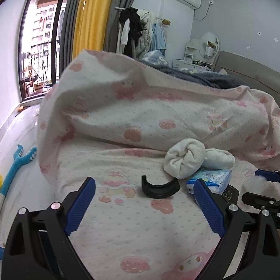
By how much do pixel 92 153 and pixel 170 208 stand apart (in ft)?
0.498

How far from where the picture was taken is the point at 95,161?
8.06 inches

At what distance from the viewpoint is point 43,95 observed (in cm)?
163.4

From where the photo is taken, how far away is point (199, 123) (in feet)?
0.767

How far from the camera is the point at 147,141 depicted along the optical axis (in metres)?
0.232

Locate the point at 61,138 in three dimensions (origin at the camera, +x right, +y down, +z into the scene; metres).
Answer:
(-0.172, -0.005, 0.253)

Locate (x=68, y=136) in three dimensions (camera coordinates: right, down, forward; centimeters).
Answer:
(-15.8, -0.9, 26.4)

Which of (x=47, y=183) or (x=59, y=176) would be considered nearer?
(x=59, y=176)

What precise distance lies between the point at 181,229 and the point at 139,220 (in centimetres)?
5.1

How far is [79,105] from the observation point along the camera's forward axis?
22.7cm

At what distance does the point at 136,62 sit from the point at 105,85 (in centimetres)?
7.8

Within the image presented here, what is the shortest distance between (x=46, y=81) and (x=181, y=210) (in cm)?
320.9

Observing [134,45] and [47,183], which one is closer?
[47,183]

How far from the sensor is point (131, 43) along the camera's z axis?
4.508 feet

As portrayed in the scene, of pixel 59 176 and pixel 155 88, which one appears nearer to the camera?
pixel 59 176

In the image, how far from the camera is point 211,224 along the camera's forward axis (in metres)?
0.068

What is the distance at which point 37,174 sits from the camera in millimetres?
626
